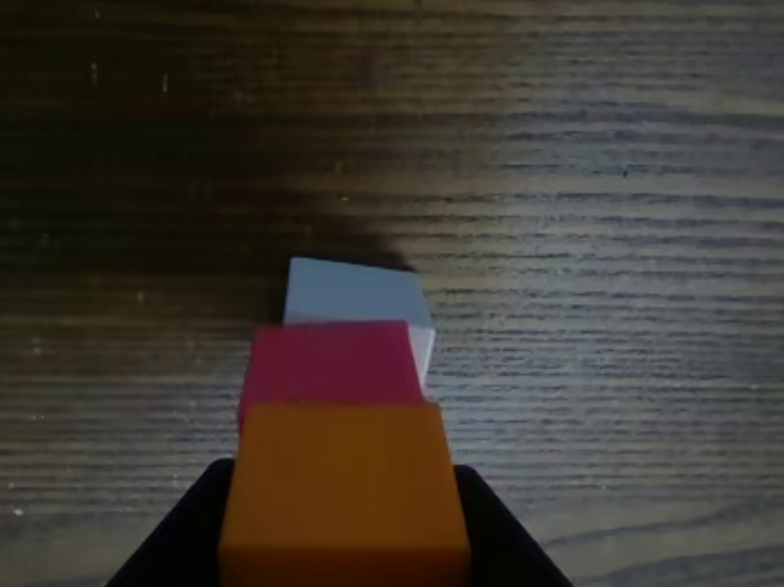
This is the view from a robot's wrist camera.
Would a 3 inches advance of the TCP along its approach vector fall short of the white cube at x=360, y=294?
no
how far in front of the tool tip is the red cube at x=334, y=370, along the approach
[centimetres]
1.9 centimetres
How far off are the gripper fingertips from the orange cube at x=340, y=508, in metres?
0.019 metres
